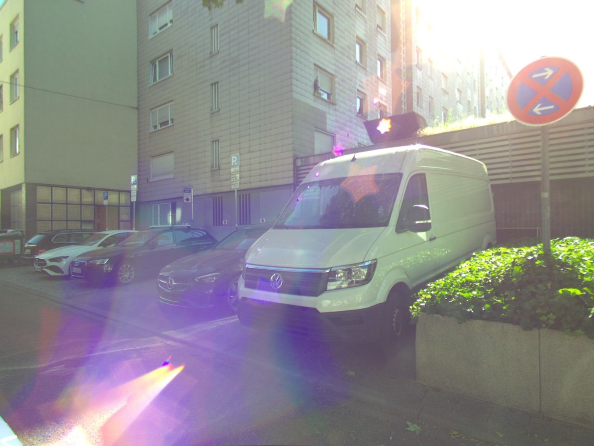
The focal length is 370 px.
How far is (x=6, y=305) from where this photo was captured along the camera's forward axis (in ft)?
23.8

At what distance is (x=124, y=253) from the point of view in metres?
9.56

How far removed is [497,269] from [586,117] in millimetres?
7873

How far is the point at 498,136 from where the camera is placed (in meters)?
10.8

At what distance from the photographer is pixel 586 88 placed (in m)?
3.35

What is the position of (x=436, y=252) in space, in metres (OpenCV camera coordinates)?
(1.85, 0.38, 5.08)

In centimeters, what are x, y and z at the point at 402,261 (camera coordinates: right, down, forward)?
(119, 42, 429)

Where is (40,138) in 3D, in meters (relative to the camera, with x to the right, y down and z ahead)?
(-13.01, -4.15, 17.97)

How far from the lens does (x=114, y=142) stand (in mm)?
21030

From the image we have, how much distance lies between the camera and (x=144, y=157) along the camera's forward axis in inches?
852

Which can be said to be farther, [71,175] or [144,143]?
[144,143]

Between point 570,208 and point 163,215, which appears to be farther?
point 163,215

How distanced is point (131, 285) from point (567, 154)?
38.3ft

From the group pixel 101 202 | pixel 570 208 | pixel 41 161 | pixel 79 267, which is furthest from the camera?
pixel 101 202

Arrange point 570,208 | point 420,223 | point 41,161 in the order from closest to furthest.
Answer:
point 420,223
point 570,208
point 41,161

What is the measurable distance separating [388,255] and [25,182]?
19.7m

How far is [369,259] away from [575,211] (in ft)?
31.2

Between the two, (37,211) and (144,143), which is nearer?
(37,211)

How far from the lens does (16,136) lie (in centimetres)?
1902

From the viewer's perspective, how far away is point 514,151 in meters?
10.6

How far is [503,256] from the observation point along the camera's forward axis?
17.1 feet

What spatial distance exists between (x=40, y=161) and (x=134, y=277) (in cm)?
1273

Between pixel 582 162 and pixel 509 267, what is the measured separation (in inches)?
316
